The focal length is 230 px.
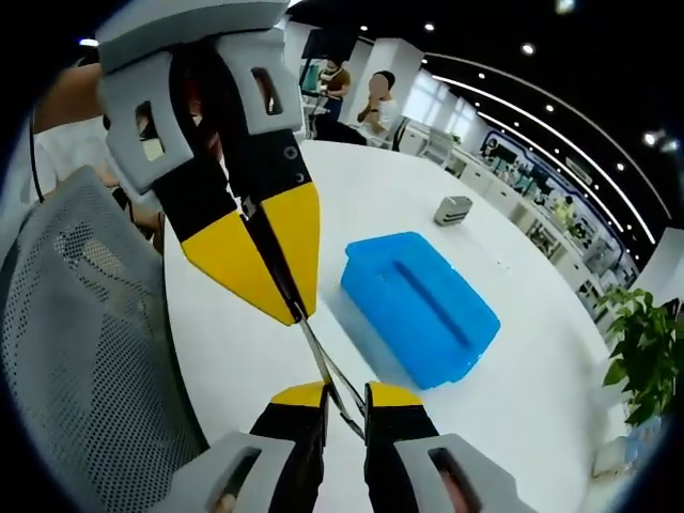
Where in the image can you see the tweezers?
(313,341)

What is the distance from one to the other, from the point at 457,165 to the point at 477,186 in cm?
39.3

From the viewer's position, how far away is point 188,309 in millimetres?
181

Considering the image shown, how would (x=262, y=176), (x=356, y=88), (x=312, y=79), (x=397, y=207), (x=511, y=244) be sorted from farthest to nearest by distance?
(x=356, y=88)
(x=312, y=79)
(x=511, y=244)
(x=397, y=207)
(x=262, y=176)

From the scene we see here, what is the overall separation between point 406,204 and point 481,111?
5945mm

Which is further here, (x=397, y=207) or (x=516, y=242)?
(x=516, y=242)

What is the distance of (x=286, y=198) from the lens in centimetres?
6.7

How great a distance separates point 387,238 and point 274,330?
0.528 ft

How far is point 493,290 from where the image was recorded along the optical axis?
1.160 feet

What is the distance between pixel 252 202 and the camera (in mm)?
68

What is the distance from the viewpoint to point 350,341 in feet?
0.70

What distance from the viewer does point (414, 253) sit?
0.29 meters

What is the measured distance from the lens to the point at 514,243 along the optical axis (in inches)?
23.61

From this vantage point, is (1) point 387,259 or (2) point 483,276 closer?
(1) point 387,259

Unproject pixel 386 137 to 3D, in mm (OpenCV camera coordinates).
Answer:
(377, -1227, 1791)

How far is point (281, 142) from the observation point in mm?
64

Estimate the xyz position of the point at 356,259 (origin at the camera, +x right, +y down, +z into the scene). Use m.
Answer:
(0.011, -0.012, 0.221)
